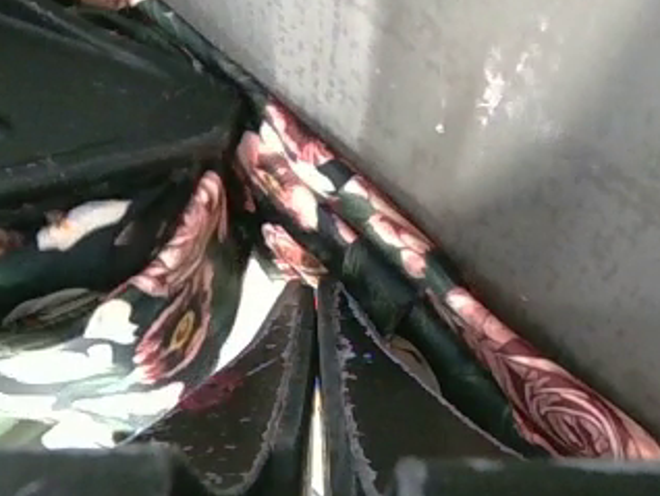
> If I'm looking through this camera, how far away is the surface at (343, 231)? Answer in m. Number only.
0.122
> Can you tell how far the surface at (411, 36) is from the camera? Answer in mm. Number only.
88
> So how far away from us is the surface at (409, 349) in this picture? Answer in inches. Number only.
4.7
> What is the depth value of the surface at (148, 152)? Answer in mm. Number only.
117
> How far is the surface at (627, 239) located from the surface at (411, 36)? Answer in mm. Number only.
31
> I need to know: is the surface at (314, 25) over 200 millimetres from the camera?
Nope.
